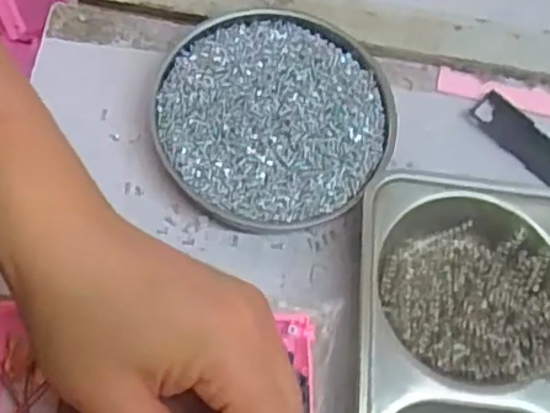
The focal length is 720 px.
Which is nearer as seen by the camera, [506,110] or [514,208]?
[514,208]

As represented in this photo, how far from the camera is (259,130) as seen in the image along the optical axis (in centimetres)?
40.0

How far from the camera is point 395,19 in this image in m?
0.456

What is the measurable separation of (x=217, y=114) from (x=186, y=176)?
4.0cm

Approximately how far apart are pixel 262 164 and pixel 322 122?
0.143ft

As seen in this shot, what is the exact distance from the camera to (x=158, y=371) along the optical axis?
0.237 metres

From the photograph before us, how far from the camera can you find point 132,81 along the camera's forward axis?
1.387 ft

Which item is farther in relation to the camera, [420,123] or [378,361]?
[420,123]

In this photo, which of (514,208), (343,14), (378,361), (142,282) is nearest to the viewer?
(142,282)

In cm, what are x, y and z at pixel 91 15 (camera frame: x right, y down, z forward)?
(-11.4, -11.9, 43.7)

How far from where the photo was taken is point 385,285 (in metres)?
0.380

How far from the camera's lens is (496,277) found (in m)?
0.383

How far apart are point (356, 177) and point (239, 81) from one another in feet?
0.278

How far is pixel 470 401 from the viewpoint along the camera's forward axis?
35.1 cm

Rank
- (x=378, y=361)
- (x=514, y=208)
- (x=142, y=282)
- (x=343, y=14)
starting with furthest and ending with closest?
(x=343, y=14) > (x=514, y=208) > (x=378, y=361) > (x=142, y=282)

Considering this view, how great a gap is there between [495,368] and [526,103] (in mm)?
174

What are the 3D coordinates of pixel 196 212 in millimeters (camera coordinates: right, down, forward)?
(-44, 3, 394)

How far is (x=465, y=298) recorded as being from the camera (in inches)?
14.97

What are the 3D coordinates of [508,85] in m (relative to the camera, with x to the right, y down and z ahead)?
(0.144, -0.075, 0.450)

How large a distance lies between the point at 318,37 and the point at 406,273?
151mm

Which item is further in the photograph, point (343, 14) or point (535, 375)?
point (343, 14)

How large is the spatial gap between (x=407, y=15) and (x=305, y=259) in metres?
0.175

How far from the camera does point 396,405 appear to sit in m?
0.346
